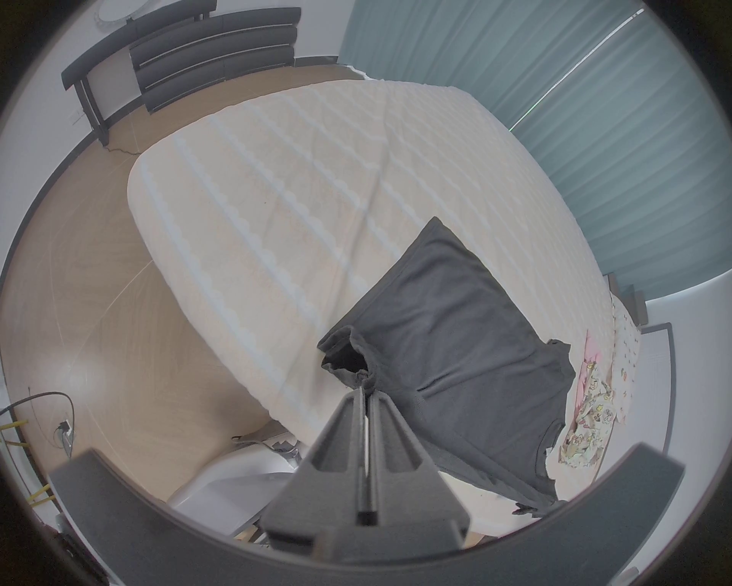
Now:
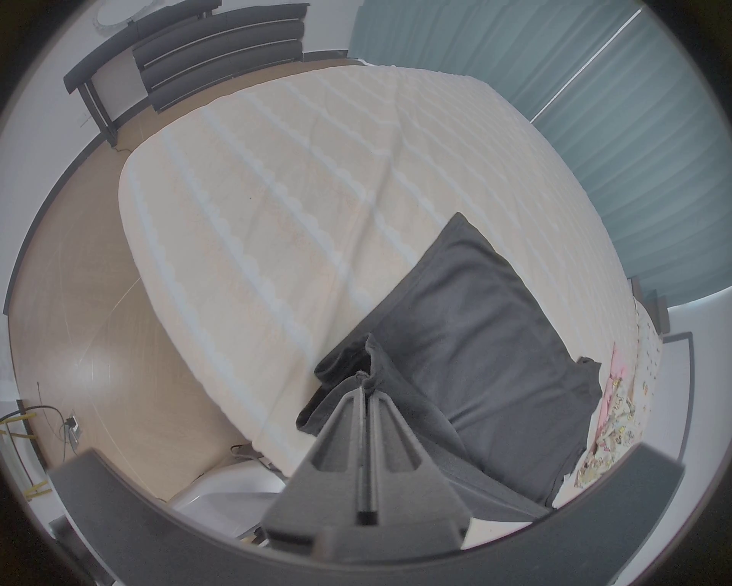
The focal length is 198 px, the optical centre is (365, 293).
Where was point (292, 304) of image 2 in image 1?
[304, 288]
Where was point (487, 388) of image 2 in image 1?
[462, 358]
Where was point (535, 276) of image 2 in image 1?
[503, 269]
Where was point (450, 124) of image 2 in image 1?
[431, 138]
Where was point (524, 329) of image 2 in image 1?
[492, 311]
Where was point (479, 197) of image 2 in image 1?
[453, 202]
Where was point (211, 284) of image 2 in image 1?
[235, 272]
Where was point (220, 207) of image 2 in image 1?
[240, 209]
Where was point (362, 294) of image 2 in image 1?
[358, 280]
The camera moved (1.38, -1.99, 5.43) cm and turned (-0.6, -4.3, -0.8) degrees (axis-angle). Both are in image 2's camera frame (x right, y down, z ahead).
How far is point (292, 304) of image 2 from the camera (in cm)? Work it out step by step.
In image 1: (304, 288)
Lens distortion: small
Without the rotation = (304, 288) rotated by (0.6, 4.3, 0.8) degrees = (320, 285)
Parallax in x = 320 - 292 = 28 px
Pixels from centre = 320 - 365 = -45 px
Depth = (focal length * move right - pixels from centre * move ahead) / parallax = (198 * 1.38 - (-45) * 5.43) / 28 = (273.24 - (-244.35)) / 28 = 517.59 / 28 = 18.5 cm
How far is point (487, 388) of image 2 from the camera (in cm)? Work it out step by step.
In image 1: (462, 358)
Lens distortion: too large to triangulate
Estimated depth ~ 20.2 cm
